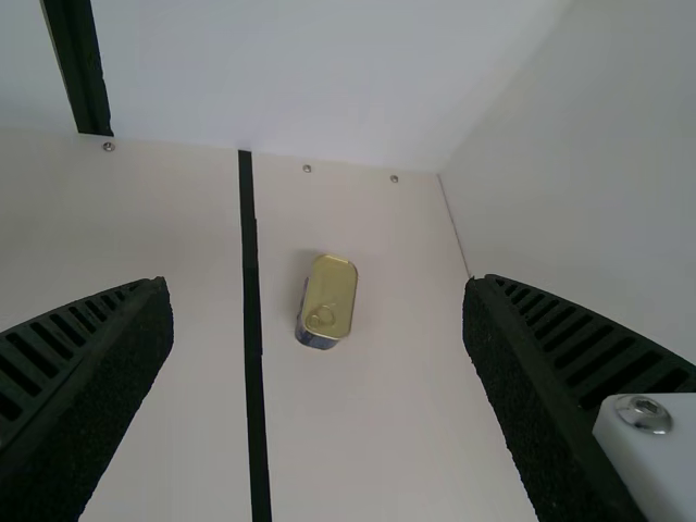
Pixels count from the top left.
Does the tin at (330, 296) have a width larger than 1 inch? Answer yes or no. yes
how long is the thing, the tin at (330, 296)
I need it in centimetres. 10.7
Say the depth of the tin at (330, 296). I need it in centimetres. 47.9
